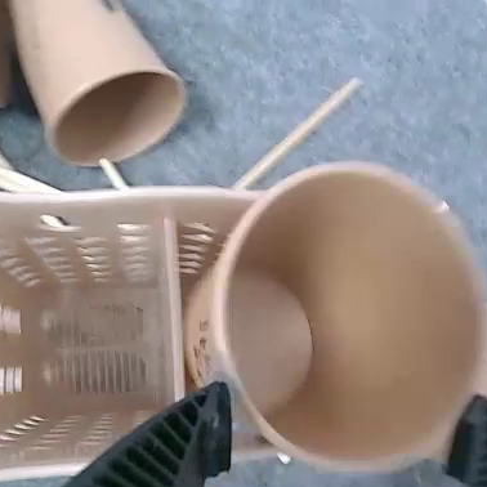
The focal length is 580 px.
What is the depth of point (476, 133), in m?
0.39
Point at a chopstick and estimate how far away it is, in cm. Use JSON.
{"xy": [311, 123], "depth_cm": 35.9}
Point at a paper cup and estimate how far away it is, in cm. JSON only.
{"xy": [107, 97], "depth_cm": 32.2}
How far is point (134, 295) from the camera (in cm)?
29.8
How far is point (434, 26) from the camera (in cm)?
39.8
